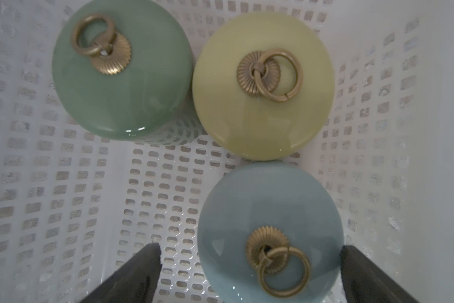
From the point of view of a person staring straight into this camera, is the green canister toward their right or left?
A) left
B) right
B) right
If the camera pans left, does the green canister leave the frame later or earlier than whatever is at the centre right now?
A) earlier
B) later
B) later
If the camera pans left, does the white basket at x=89, y=196 leave the frame later or earlier than whatever is at the centre right now?
A) later
B) earlier
A) later
